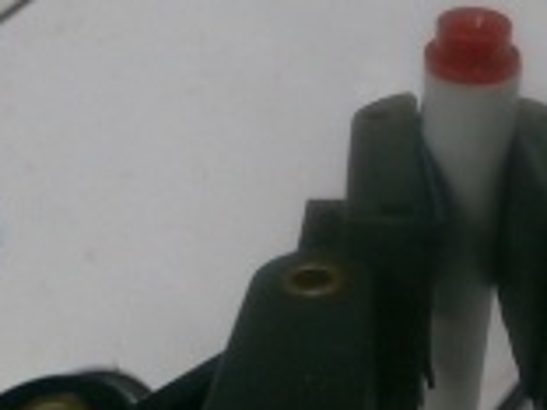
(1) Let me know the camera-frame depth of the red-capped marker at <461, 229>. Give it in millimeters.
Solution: About 92 mm
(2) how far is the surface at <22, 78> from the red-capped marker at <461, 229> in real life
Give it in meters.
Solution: About 0.19 m
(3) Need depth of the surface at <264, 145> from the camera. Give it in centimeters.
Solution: About 21 cm
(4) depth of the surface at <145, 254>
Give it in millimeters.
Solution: About 203 mm
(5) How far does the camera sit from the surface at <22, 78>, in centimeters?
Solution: About 25 cm
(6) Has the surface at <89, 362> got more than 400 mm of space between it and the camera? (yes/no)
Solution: No
